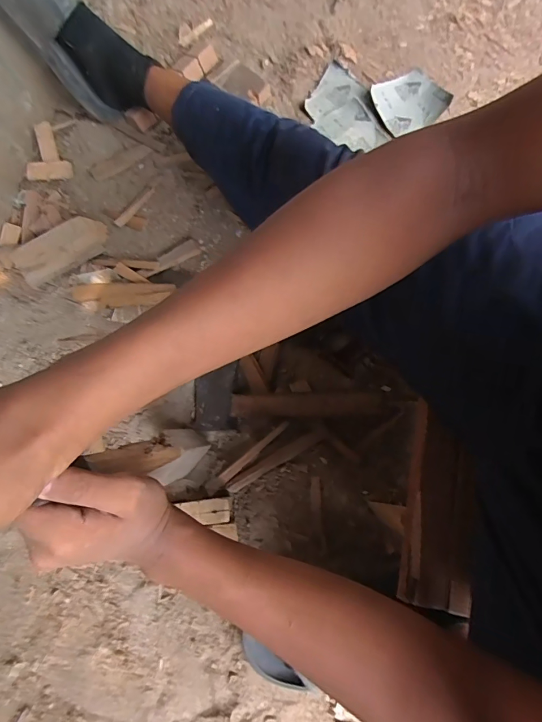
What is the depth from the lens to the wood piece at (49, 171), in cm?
67.4
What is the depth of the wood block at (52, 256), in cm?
62.9
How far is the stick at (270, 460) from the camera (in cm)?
56.2
